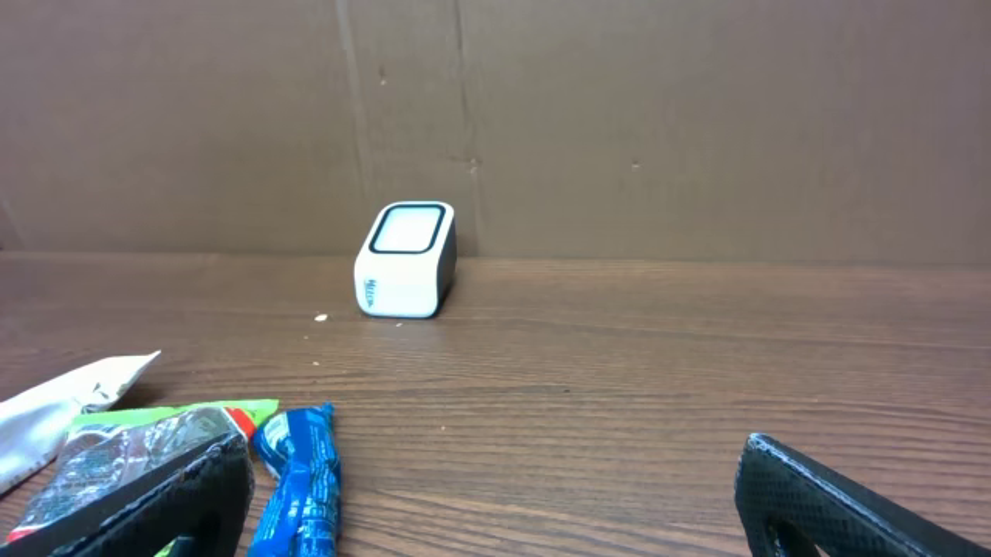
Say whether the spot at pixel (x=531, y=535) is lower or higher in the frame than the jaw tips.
Lower.

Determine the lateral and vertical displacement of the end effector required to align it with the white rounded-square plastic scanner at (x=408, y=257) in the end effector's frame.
Left 8.8cm / down 12.6cm.

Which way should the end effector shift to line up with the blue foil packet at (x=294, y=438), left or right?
Left.

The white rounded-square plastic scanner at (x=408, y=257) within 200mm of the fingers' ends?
Nope.

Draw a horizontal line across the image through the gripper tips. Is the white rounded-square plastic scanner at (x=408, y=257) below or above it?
Above.

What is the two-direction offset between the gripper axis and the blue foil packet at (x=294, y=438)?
Left 12.1cm / down 14.7cm.

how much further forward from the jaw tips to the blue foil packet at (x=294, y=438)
Roughly 16.5cm.

